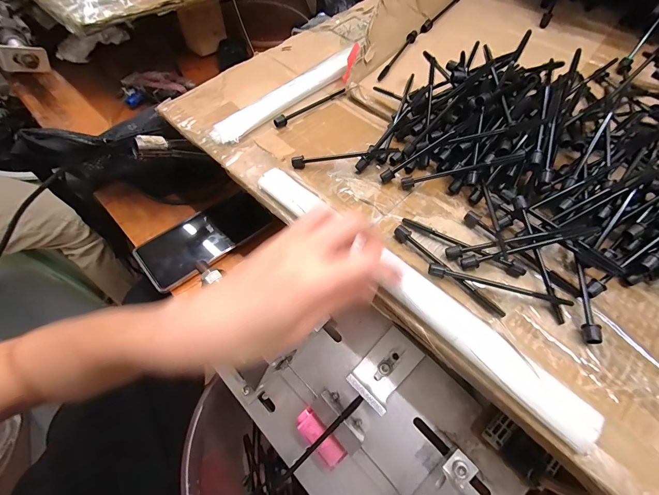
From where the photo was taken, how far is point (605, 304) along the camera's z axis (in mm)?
234

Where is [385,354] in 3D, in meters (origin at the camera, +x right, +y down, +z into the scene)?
(0.051, 0.098, 0.291)

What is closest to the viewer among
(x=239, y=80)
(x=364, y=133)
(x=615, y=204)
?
(x=615, y=204)

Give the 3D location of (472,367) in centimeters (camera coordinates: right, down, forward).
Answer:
(9.5, 8.0, 21.1)

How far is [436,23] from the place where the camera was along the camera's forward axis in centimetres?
41.1

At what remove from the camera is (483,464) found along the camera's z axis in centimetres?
25.9

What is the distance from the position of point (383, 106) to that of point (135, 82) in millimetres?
450

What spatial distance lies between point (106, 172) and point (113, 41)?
408mm

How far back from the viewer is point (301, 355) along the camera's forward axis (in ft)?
1.026

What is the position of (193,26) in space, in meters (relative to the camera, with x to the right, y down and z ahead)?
(-0.244, -0.397, 0.569)

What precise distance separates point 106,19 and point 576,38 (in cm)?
61.9

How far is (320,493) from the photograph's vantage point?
0.270 m

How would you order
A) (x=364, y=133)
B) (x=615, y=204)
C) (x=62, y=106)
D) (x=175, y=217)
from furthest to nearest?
(x=62, y=106), (x=175, y=217), (x=364, y=133), (x=615, y=204)

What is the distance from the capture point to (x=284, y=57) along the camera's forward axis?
1.361 ft

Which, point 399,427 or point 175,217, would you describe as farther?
point 175,217

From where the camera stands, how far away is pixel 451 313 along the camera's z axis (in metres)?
0.221

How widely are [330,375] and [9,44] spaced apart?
2.315ft

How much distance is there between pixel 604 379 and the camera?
0.679 ft

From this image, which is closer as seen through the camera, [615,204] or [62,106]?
[615,204]

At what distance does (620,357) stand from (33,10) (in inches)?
41.13

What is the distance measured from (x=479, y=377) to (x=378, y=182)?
17.9 centimetres

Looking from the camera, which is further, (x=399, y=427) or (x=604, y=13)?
(x=604, y=13)

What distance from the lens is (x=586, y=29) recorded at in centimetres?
38.6
